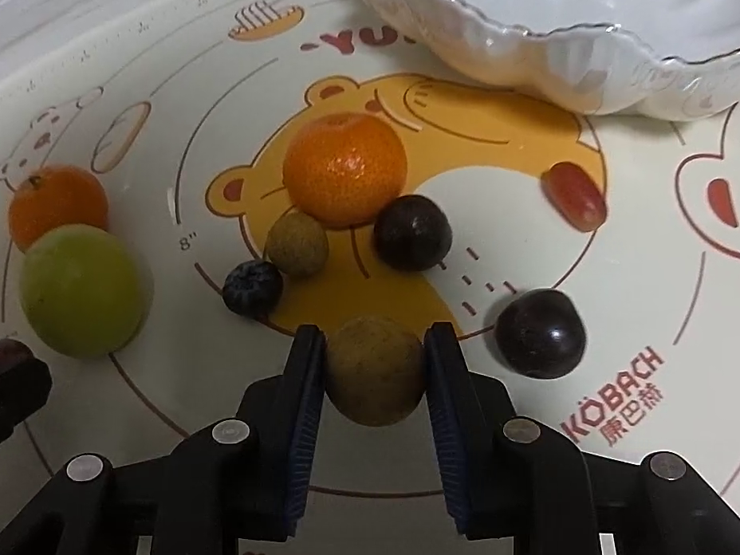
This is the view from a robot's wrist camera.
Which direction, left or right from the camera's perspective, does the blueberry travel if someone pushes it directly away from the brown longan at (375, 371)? left
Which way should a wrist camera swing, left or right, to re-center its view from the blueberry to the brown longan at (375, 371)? right
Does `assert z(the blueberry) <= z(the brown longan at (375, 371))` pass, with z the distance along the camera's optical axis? no
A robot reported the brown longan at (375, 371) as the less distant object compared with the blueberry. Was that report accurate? yes
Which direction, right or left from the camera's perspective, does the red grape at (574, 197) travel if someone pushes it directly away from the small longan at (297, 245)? right
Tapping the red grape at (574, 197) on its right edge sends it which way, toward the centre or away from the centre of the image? toward the centre
